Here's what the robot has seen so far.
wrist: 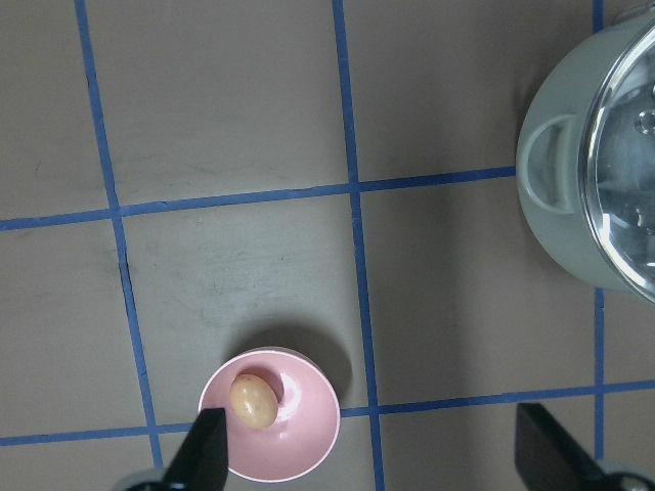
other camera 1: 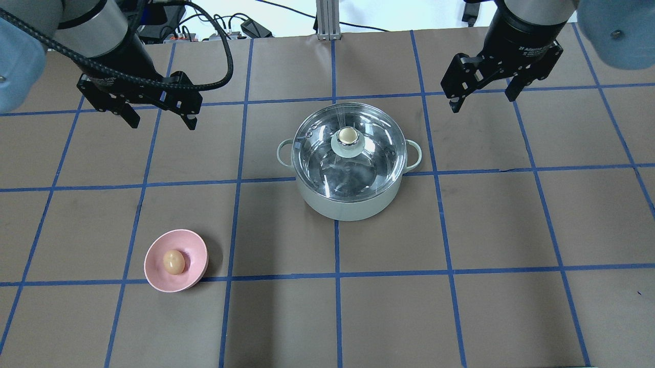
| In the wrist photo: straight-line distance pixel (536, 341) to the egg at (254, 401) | 294 millimeters |
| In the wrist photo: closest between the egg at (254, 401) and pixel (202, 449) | pixel (202, 449) |
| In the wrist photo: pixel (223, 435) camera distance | 142 millimeters |
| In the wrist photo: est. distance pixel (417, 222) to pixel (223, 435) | 359 millimeters |
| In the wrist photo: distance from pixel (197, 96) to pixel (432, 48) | 228 millimeters |
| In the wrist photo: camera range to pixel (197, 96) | 454 millimeters |
